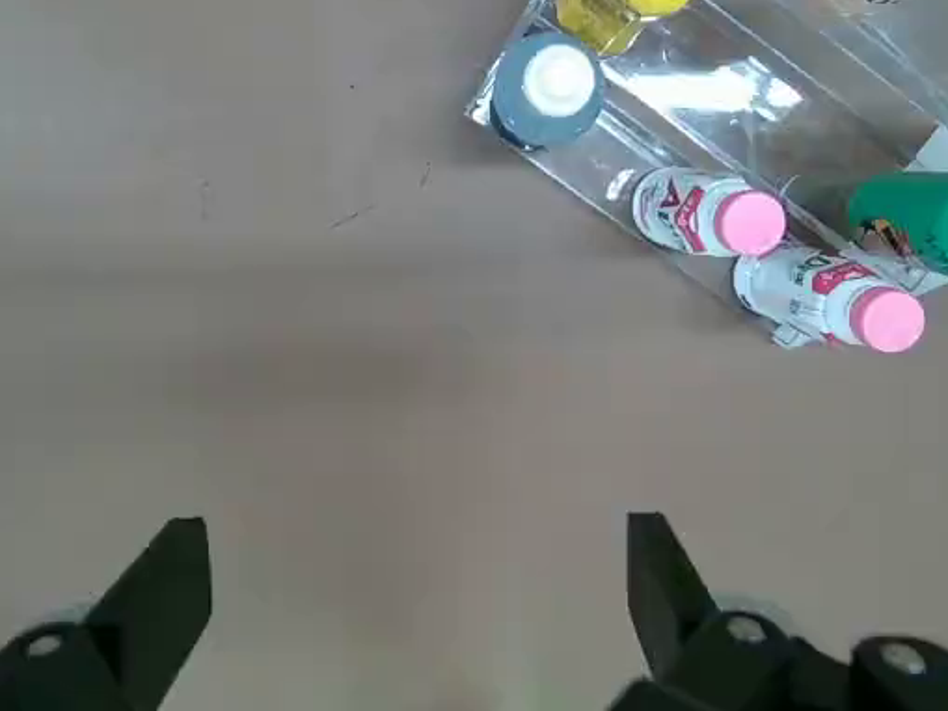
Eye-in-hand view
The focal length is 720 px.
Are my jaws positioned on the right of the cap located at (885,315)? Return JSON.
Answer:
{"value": false}
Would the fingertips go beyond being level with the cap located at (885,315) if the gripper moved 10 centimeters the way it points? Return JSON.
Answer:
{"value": false}
